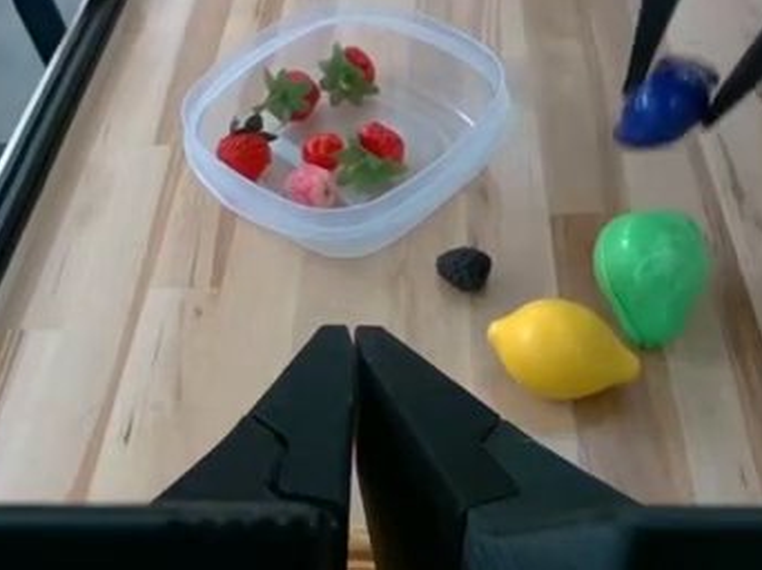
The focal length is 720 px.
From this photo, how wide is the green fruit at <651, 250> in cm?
roughly 4.9 centimetres
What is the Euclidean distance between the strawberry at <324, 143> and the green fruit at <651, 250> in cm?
roughly 20.6 centimetres
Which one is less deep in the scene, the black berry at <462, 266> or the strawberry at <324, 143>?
the black berry
